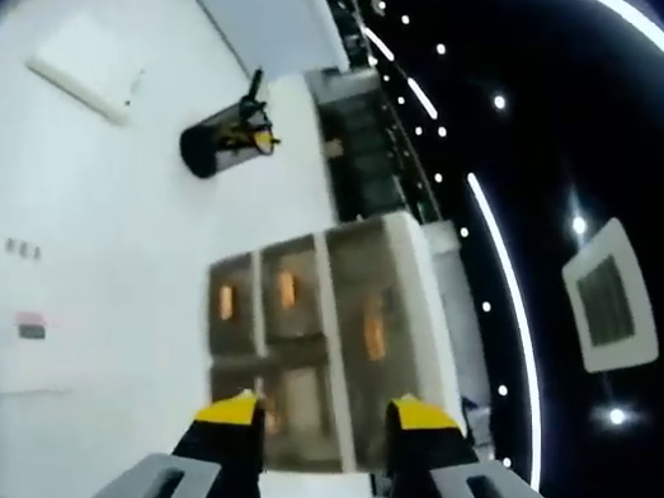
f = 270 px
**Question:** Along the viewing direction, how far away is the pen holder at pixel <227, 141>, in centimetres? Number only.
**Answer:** 28.5

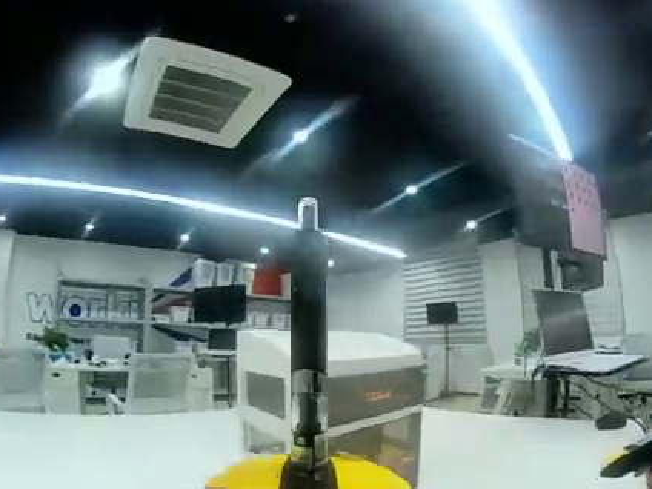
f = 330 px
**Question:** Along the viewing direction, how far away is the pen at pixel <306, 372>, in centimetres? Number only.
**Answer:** 9.8

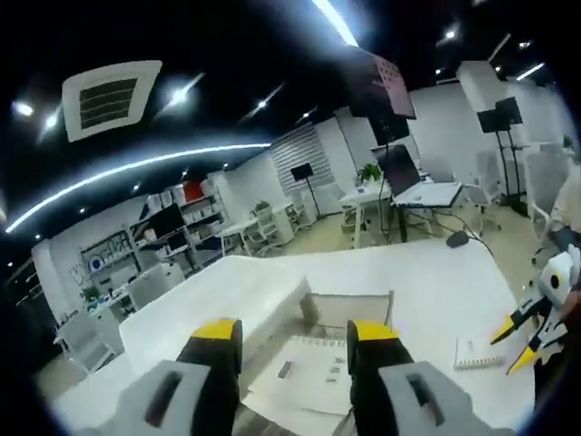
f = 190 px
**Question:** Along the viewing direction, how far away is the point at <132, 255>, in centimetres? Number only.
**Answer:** 326.0

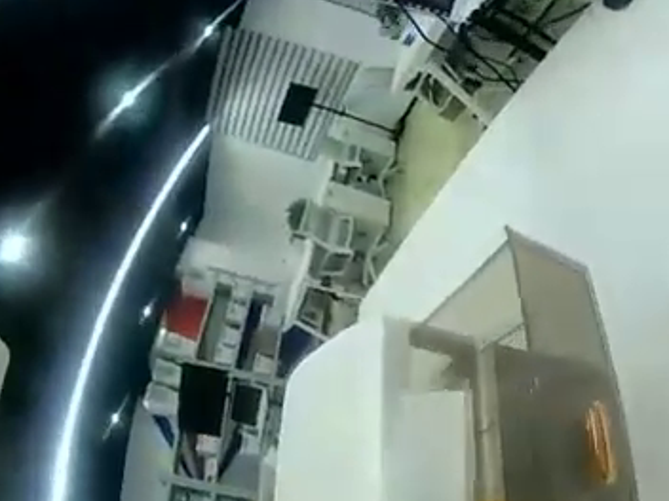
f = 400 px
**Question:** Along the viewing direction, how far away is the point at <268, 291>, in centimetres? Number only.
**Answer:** 565.1

